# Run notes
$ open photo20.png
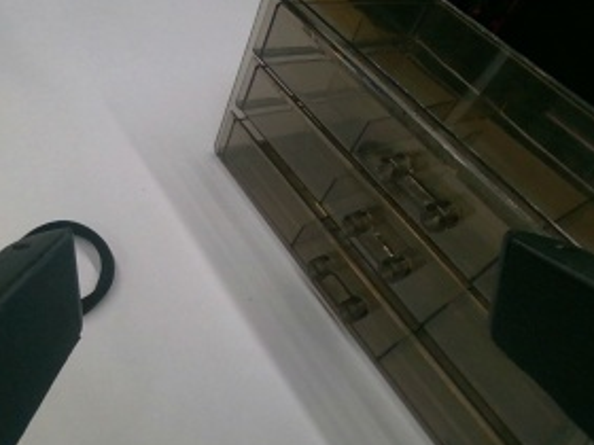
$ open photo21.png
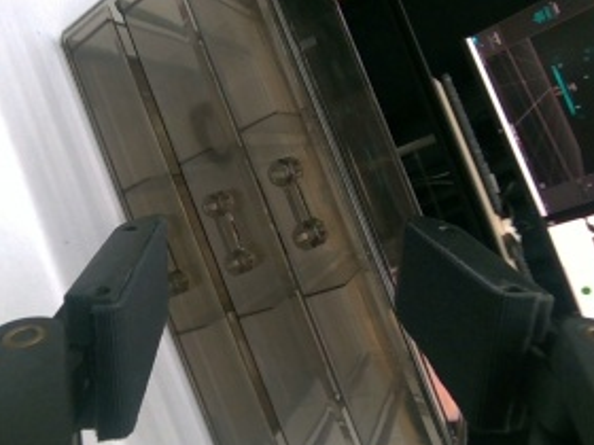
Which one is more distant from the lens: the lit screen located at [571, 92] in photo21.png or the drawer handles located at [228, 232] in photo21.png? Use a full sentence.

Checking the lit screen located at [571, 92] in photo21.png against the drawer handles located at [228, 232] in photo21.png, the farther from the camera turns out to be the lit screen.

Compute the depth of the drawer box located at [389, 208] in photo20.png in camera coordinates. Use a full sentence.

The depth of the drawer box located at [389, 208] in photo20.png is 19.7 centimeters.

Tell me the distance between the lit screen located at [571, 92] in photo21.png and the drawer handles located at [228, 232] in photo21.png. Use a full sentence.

The estimated distance from the drawer handles located at [228, 232] in photo21.png to the lit screen located at [571, 92] in photo21.png is 160.1 centimeters.

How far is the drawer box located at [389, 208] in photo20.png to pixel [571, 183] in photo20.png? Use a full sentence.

Going straight from the drawer box located at [389, 208] in photo20.png to pixel [571, 183] in photo20.png covers 12.3 centimeters.

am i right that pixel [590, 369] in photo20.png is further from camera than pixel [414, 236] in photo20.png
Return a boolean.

false

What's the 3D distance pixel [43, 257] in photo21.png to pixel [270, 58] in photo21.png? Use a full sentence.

The estimated distance from pixel [270, 58] in photo21.png to pixel [43, 257] in photo21.png is 11.5 centimeters.

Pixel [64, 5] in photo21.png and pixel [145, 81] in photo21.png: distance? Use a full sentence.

The estimated distance from pixel [145, 81] in photo21.png to pixel [64, 5] in photo21.png is 7.5 centimeters.

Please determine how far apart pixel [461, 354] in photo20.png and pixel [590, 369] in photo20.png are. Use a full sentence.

The distance of pixel [461, 354] in photo20.png from pixel [590, 369] in photo20.png is about 11.8 centimeters.

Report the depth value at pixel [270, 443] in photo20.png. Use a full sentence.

From where the picture was taken, pixel [270, 443] in photo20.png is about 18.3 centimeters away.

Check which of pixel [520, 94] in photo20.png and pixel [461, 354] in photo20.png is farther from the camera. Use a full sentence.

Between pixel [520, 94] in photo20.png and pixel [461, 354] in photo20.png, the object deeper in the scene is pixel [520, 94] in photo20.png.

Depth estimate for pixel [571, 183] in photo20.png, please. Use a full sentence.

The photo places pixel [571, 183] in photo20.png at a depth of 25.8 centimeters.

